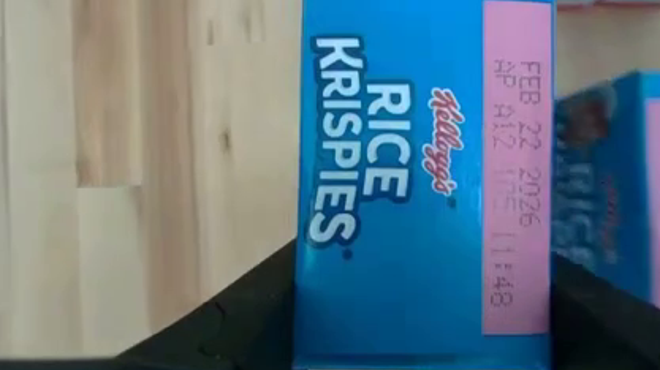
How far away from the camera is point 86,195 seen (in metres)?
0.360

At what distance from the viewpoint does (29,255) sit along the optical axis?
0.356 metres

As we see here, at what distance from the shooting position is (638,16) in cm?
39.6

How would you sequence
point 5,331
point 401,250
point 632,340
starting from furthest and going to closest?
point 5,331 > point 401,250 > point 632,340

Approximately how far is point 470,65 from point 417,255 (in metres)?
0.033

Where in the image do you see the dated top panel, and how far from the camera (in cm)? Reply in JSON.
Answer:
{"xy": [325, 328], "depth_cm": 8.1}

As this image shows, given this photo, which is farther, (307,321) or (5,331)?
(5,331)

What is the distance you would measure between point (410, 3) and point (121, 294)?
13.17 inches

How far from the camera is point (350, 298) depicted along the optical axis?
0.266ft

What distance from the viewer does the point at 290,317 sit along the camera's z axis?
0.264 feet

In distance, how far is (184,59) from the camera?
14.50 inches

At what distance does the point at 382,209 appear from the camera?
82 millimetres

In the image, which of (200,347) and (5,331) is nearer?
(200,347)

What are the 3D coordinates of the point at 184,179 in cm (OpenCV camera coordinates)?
(-10.2, -0.4, 36.6)

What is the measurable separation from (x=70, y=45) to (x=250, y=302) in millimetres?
354

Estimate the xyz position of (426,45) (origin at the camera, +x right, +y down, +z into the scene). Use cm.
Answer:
(1.6, -2.3, 8.4)

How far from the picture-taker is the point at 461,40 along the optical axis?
84 mm
